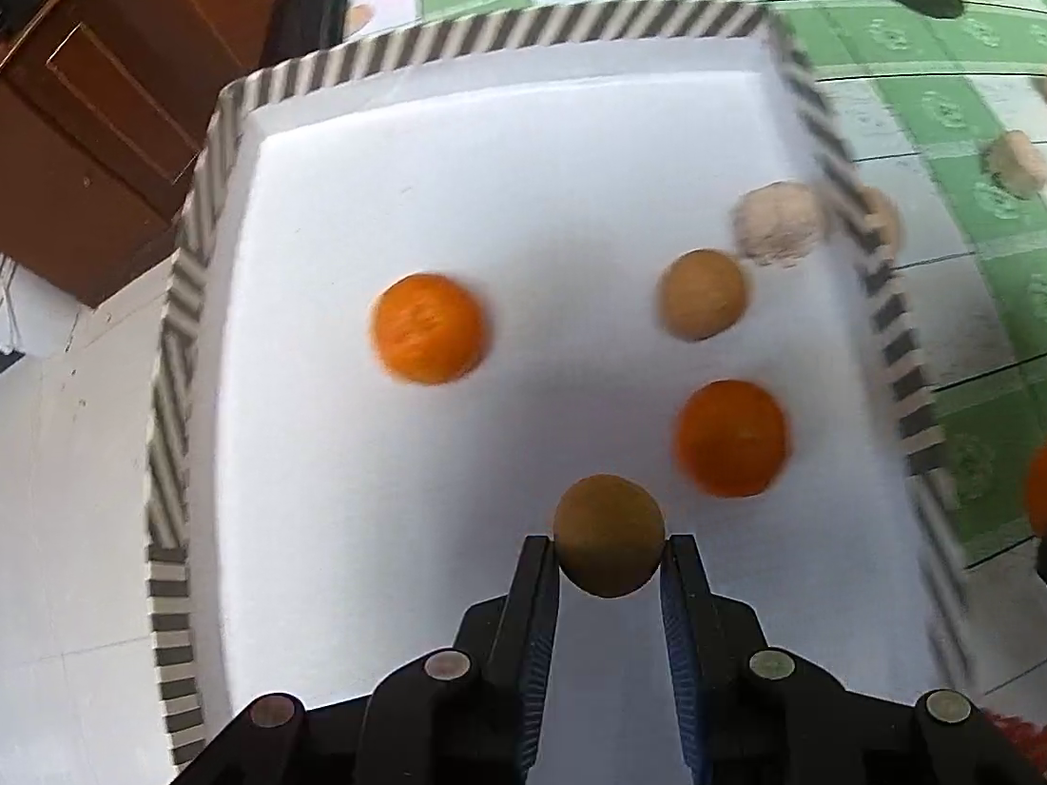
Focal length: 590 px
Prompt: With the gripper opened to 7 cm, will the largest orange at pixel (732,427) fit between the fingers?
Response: yes

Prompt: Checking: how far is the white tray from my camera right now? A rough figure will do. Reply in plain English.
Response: I'd say 20 cm.

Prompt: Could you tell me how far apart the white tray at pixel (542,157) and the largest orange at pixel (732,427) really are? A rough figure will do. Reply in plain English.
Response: About 12 cm.

